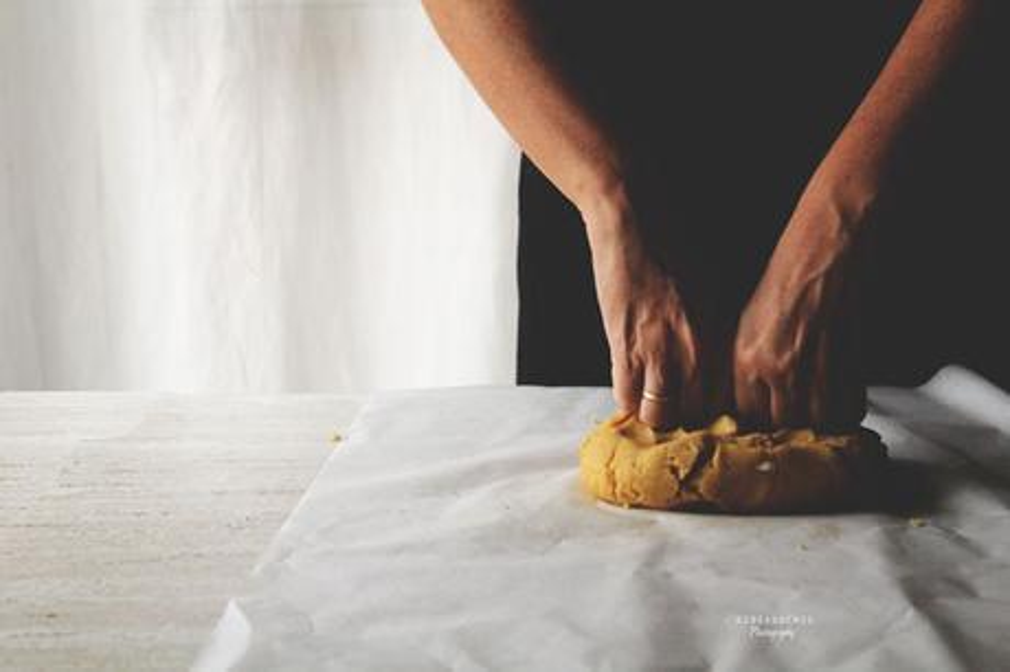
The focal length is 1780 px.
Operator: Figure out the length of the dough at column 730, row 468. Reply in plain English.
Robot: 0.21 m or so.
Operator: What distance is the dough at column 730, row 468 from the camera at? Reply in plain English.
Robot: The dough at column 730, row 468 sits about 1.24 m away.
